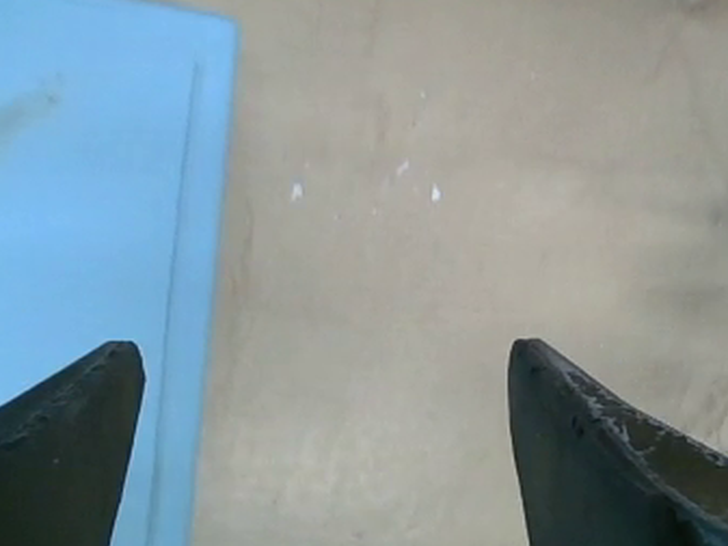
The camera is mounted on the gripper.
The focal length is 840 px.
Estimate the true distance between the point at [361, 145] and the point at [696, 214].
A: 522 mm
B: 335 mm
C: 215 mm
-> C
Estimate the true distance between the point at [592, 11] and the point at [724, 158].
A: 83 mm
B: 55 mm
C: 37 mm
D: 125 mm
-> D
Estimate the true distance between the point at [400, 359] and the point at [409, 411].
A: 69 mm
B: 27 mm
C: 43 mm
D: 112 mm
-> B
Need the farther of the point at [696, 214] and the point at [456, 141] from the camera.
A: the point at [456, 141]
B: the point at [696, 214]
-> B
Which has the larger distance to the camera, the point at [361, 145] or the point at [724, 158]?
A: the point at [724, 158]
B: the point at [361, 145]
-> A
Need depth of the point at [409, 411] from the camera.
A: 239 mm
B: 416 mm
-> B
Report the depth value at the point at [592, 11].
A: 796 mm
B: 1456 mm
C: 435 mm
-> C
